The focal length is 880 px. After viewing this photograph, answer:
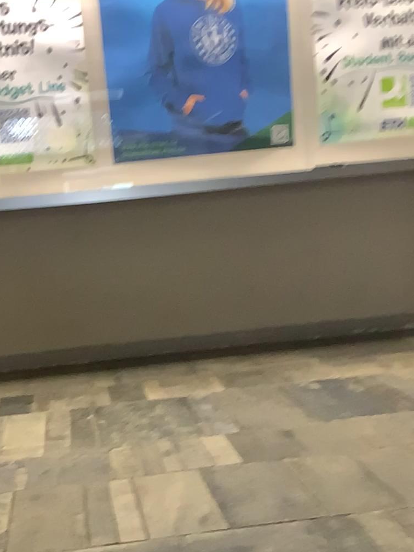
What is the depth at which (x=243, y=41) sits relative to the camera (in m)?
4.05

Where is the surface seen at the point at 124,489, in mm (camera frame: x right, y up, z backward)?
(-211, -550, -2213)

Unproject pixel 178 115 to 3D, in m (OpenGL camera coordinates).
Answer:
(-0.13, 0.72, -4.02)

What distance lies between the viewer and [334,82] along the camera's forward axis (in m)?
4.13

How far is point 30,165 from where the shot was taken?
3904 millimetres

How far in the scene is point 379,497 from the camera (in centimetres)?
202

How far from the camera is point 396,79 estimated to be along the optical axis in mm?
4177

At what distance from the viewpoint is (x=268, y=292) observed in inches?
165

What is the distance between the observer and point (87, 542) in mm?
1870

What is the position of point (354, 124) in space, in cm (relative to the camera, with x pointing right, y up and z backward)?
(68, 70, -416)

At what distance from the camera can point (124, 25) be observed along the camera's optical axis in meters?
3.94

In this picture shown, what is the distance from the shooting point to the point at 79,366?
4003 mm

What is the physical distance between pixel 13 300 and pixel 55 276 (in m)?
0.22
